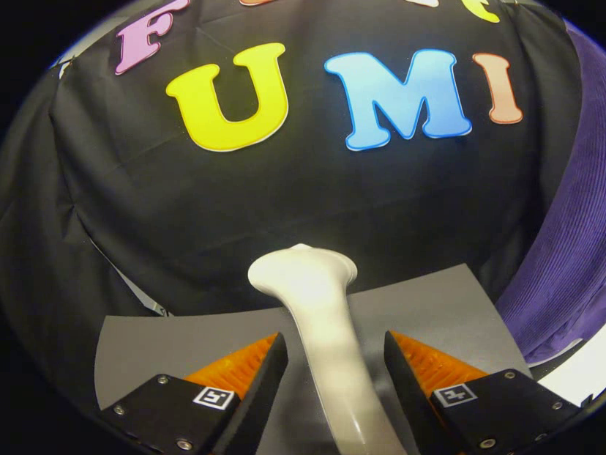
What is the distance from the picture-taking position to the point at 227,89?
1.524 feet

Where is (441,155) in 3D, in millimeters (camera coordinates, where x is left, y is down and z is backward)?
(-383, -239, -568)

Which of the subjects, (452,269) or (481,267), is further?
(481,267)

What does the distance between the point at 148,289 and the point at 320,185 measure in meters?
0.701

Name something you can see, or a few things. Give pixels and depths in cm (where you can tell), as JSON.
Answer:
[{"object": "purple ribbed garment", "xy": [605, 212]}, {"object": "black cloth wall", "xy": [77, 205]}, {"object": "grey sheet", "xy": [151, 352], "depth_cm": 21.5}, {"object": "white garment steamer", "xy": [326, 344]}]

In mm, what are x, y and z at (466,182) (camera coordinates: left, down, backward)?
(-496, -168, -602)

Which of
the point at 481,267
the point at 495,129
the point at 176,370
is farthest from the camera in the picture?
the point at 481,267

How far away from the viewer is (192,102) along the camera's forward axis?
46.3 cm

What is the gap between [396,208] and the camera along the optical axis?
0.678m

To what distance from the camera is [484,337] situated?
5.84 inches

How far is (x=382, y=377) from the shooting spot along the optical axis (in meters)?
0.148

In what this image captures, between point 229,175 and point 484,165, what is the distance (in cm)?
74.5

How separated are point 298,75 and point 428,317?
1.975 feet

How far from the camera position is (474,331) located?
158 mm

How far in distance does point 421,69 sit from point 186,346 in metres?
0.786

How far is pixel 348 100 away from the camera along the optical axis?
1.663ft

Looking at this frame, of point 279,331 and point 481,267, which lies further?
point 481,267

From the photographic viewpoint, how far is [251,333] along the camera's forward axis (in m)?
0.220
